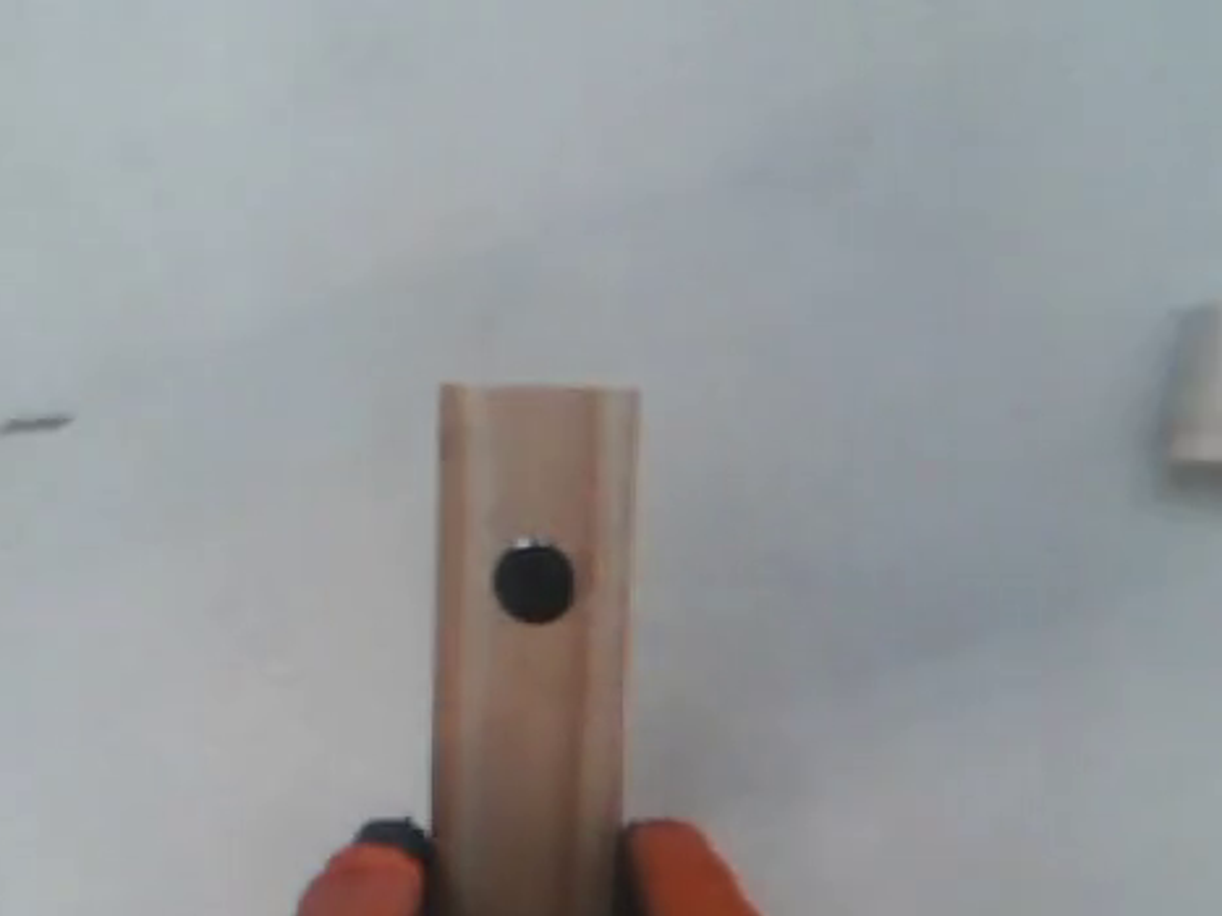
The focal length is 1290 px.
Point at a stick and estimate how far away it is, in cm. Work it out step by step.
Pixel: (535, 459)
Edge pixels: (435, 820), (618, 825)
Size in pixels = √((618 - 435)² + (825 - 820)²) = 183 px
Physical size ≈ 1.5 cm
Depth = focal length × physical size / size in pixels = 1290 × 1.5 / 183 = 10.6 cm
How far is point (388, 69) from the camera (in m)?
0.152
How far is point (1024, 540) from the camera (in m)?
0.161
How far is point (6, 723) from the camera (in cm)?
17.0
